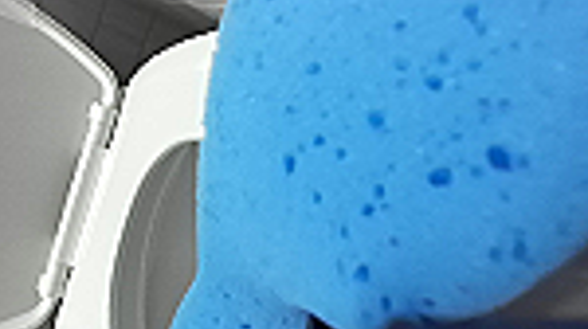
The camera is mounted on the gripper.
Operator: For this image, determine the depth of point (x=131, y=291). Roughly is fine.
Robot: 35 centimeters
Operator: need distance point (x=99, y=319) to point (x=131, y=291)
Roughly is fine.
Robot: 4 centimeters
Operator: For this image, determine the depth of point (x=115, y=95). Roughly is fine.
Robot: 36 centimeters
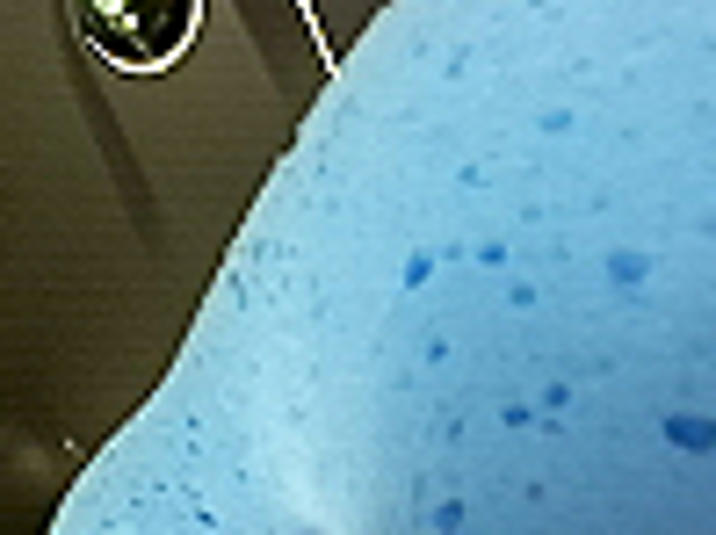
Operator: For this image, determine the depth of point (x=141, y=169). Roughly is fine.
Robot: 24 centimeters
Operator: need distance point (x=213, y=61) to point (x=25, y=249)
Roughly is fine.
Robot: 12 centimeters
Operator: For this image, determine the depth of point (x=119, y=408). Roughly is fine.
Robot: 26 centimeters
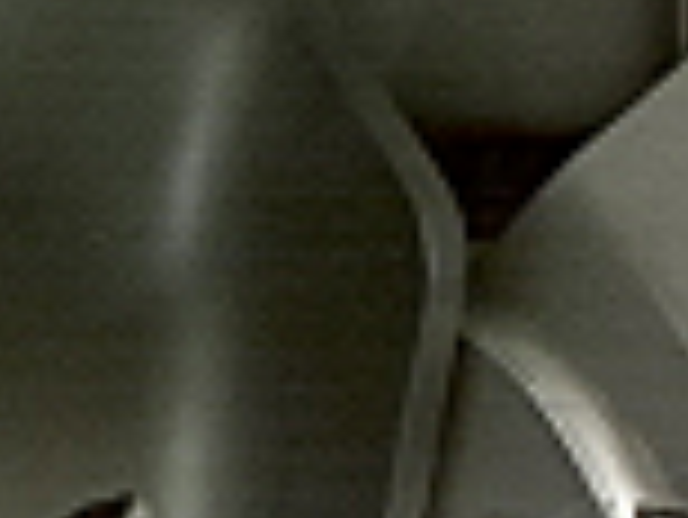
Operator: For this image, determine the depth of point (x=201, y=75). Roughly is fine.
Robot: 16 centimeters
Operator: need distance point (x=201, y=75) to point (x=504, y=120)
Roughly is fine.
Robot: 13 centimeters
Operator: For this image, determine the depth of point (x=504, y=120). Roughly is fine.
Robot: 27 centimeters
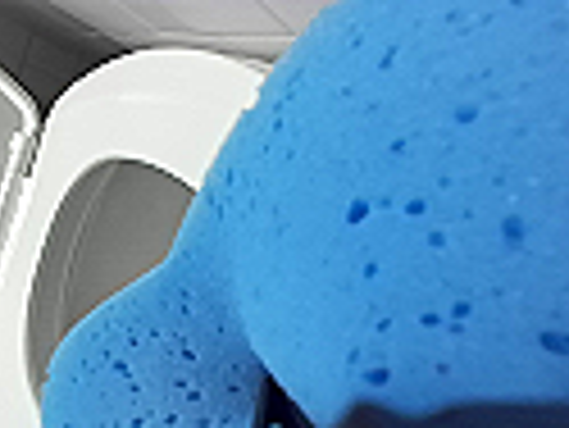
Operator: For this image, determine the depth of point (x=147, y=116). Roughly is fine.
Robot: 29 centimeters
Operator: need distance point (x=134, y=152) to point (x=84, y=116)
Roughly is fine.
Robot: 9 centimeters
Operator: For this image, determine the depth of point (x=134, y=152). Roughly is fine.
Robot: 29 centimeters
